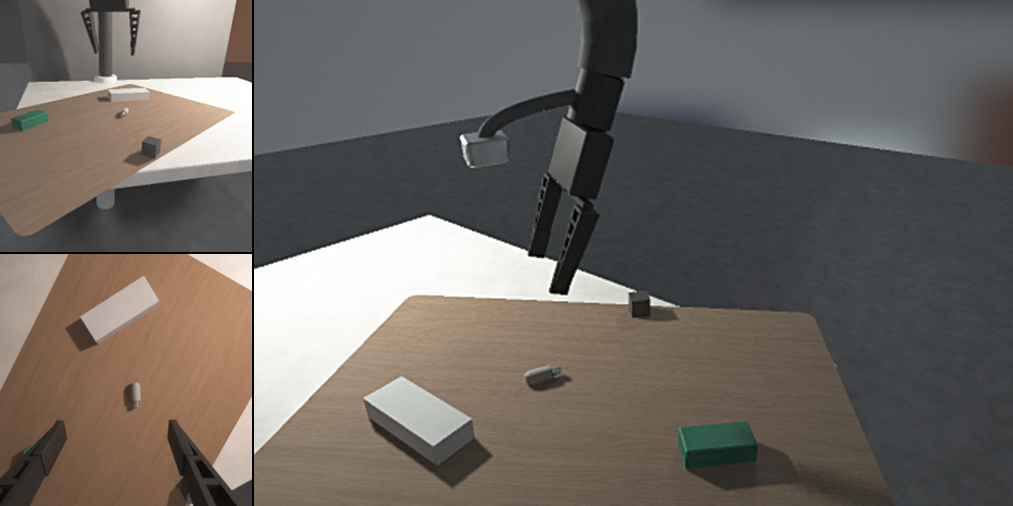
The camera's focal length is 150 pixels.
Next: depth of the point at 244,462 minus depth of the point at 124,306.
About 42 millimeters.
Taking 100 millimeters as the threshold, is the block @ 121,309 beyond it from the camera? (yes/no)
Yes.
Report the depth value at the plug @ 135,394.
About 267 millimeters.
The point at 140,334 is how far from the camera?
About 279 millimeters.
